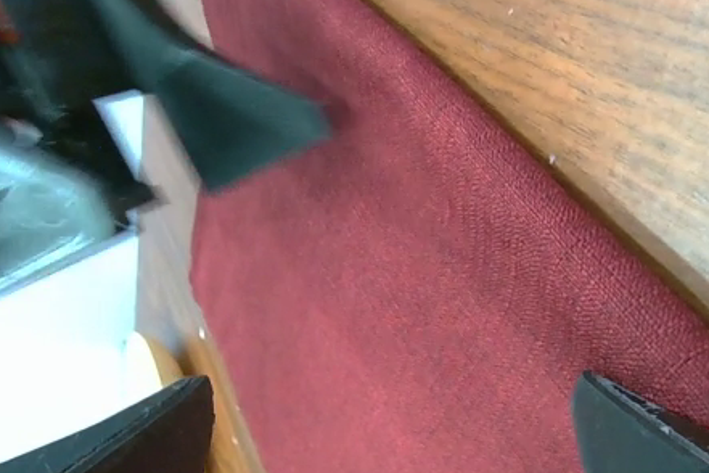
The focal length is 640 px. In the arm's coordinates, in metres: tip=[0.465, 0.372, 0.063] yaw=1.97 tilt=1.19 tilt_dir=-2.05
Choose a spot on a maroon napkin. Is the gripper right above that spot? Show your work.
Maroon napkin: pixel (410, 296)
Spot straight below the gripper: (519, 371)
Offset right in the image ≈ -0.051 m
Offset up in the image ≈ 0.017 m
Image right, in the arm's axes = (cos(yaw), sin(yaw)) = (cos(1.97), sin(1.97)) = (-0.389, 0.921)
Image up, in the arm's axes = (-sin(yaw), cos(yaw)) = (-0.921, -0.389)
Move = offset right * image right + offset up * image up = -0.051 * (-0.389, 0.921) + 0.017 * (-0.921, -0.389) = (0.004, -0.054) m
Target = tip + move = (0.465, 0.372) + (0.004, -0.054) = (0.469, 0.318) m
Length of the move = sqrt(0.004^2 + (-0.054)^2) = 0.054 m
Lined up (within 0.02 m)? 0.054 >= 0.02, so no
